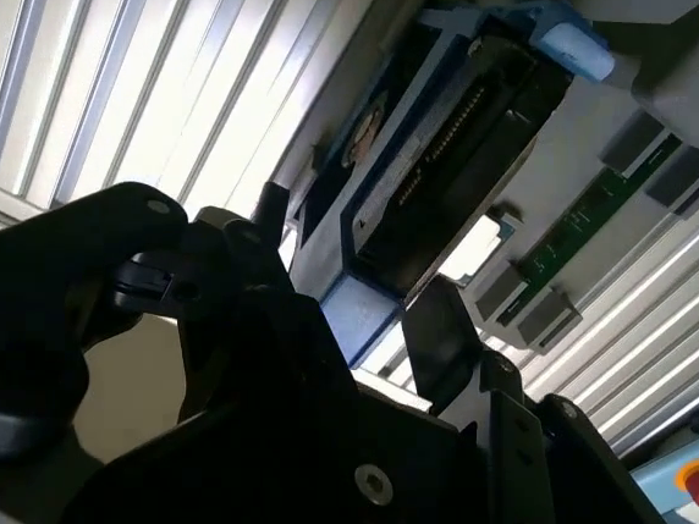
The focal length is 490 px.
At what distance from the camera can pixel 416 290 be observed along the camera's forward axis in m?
0.132

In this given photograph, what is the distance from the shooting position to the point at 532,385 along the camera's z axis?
35.2 centimetres

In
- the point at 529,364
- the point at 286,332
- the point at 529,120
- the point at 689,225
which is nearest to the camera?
the point at 286,332

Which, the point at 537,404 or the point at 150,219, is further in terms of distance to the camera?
the point at 537,404

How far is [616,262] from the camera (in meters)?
0.297

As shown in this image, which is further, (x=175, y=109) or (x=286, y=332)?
(x=175, y=109)

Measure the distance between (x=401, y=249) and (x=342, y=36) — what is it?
156mm

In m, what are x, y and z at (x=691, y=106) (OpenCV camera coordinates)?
(0.084, -0.038, 0.121)

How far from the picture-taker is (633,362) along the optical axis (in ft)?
1.131

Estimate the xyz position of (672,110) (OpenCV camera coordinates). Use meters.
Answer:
(0.081, -0.038, 0.123)

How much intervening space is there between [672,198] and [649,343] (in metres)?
0.129

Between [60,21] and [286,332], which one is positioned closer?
[286,332]

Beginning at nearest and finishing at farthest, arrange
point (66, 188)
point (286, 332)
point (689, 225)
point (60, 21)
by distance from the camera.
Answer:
point (286, 332), point (60, 21), point (66, 188), point (689, 225)

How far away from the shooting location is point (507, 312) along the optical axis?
28.3 cm

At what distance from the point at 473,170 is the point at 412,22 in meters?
0.122

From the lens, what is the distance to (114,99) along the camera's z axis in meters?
0.248

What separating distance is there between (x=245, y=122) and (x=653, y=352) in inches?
12.35

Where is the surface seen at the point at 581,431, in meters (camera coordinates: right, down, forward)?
(0.051, 0.037, 0.106)

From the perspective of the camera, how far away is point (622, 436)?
0.384 metres

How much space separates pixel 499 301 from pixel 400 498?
0.229 m

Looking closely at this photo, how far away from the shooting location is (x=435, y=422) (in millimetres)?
89

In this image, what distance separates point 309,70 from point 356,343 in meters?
0.164

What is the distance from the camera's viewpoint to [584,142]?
26.0 cm
